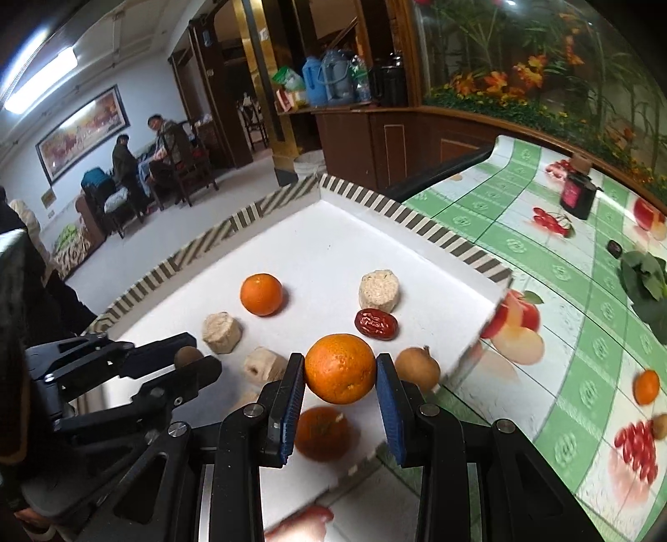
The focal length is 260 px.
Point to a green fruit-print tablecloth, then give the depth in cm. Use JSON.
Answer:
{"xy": [542, 267], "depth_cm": 19.1}

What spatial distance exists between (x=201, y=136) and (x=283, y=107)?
7.201ft

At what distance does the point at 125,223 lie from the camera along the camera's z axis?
263.1 cm

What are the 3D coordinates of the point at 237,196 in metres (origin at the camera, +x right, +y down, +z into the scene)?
(-0.963, -0.983, 2.266)

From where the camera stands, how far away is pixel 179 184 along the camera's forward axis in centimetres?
227.6

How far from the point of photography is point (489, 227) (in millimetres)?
241

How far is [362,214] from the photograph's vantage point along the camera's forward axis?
0.796ft

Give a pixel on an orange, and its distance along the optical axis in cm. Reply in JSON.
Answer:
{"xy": [340, 369], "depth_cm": 10.6}

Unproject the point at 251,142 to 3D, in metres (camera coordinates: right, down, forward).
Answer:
(-1.363, -2.506, 3.483)

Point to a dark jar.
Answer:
[577, 195]

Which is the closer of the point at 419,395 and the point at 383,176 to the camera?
the point at 419,395

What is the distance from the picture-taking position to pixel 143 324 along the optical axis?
199 mm

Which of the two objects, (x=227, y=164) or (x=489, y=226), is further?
(x=227, y=164)

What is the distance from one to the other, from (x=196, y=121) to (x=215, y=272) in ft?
14.175

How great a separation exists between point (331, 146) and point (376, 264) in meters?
1.449

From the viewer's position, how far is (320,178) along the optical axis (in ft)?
0.850

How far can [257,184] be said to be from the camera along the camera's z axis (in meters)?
2.389

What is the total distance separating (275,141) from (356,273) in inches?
84.25

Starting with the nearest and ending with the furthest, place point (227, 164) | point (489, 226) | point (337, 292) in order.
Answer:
1. point (337, 292)
2. point (489, 226)
3. point (227, 164)

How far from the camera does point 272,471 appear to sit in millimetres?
120
